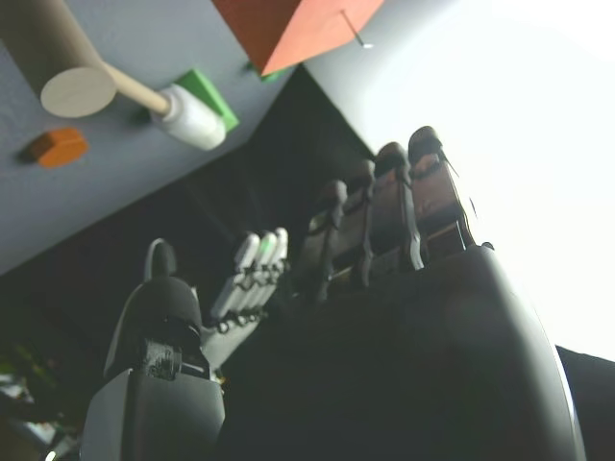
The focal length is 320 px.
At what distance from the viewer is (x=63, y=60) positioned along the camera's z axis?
15.5cm

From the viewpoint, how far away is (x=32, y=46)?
153mm

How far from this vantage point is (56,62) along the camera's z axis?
15.4cm

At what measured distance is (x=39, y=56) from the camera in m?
0.153
